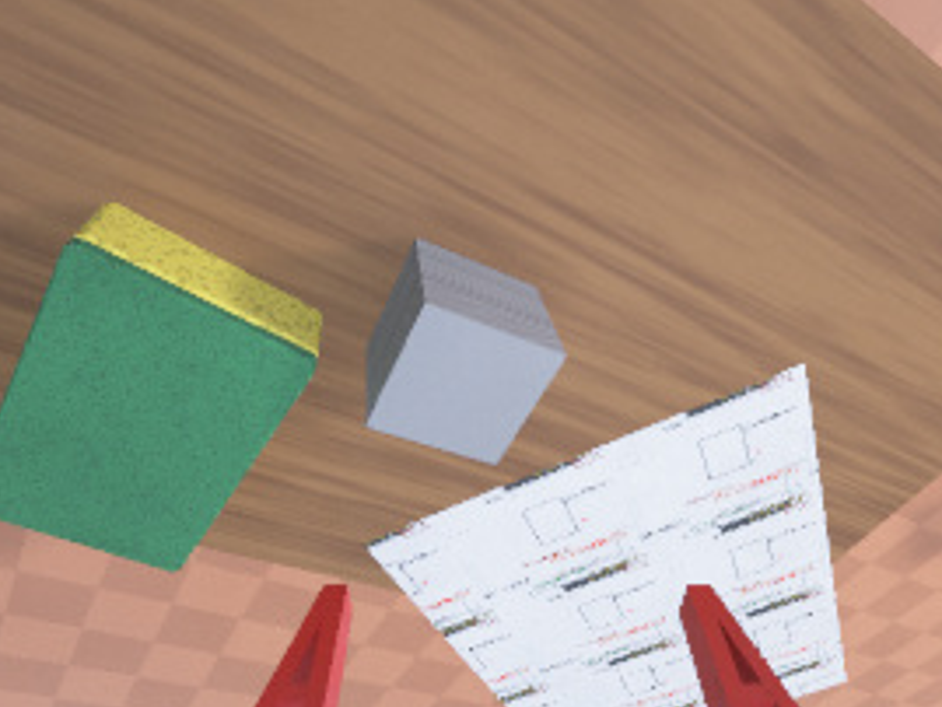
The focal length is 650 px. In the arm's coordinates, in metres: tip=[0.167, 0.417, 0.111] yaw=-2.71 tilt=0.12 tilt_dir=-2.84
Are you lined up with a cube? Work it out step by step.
Cube: pixel (456, 355)
Going straight down, the gripper lands at: (470, 383)
Offset right in the image ≈ -0.004 m
Offset up in the image ≈ 0.011 m
Image right, in the arm's axes = (cos(yaw), sin(yaw)) = (cos(-2.71), sin(-2.71)) = (-0.908, -0.418)
Image up, in the arm's axes = (-sin(yaw), cos(yaw)) = (0.418, -0.908)
Move = offset right * image right + offset up * image up = -0.004 * (-0.908, -0.418) + 0.011 * (0.418, -0.908) = (0.008, -0.008) m
Target = tip + move = (0.167, 0.417) + (0.008, -0.008) = (0.175, 0.409) m
Distance to move = sqrt(0.008^2 + (-0.008)^2) = 0.011 m
Lined up (within 0.02 m)? 0.011 < 0.02, so yes
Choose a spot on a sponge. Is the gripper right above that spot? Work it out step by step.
Sponge: pixel (141, 393)
Going straight down, the gripper lands at: (470, 383)
Offset right in the image ≈ -0.101 m
Offset up in the image ≈ -0.004 m
Image right, in the arm's axes = (cos(yaw), sin(yaw)) = (cos(-2.71), sin(-2.71)) = (-0.908, -0.418)
Image up, in the arm's axes = (-sin(yaw), cos(yaw)) = (0.418, -0.908)
Move = offset right * image right + offset up * image up = -0.101 * (-0.908, -0.418) + (-0.004) * (0.418, -0.908) = (0.090, 0.046) m
Target = tip + move = (0.167, 0.417) + (0.090, 0.046) = (0.257, 0.463) m
Distance to move = sqrt(0.090^2 + 0.046^2) = 0.101 m
Lined up (within 0.02 m)? 0.101 >= 0.02, so no
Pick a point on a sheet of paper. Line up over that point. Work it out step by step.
Sheet of paper: pixel (618, 565)
Going straight down, the gripper lands at: (470, 383)
Offset right in the image ≈ 0.083 m
Offset up in the image ≈ -0.156 m
Image right, in the arm's axes = (cos(yaw), sin(yaw)) = (cos(-2.71), sin(-2.71)) = (-0.908, -0.418)
Image up, in the arm's axes = (-sin(yaw), cos(yaw)) = (0.418, -0.908)
Move = offset right * image right + offset up * image up = 0.083 * (-0.908, -0.418) + (-0.156) * (0.418, -0.908) = (-0.141, 0.107) m
Target = tip + move = (0.167, 0.417) + (-0.141, 0.107) = (0.026, 0.524) m
Distance to move = sqrt((-0.141)^2 + 0.107^2) = 0.177 m
Lined up to begin with (within 0.02 m)? 0.177 >= 0.02, so no
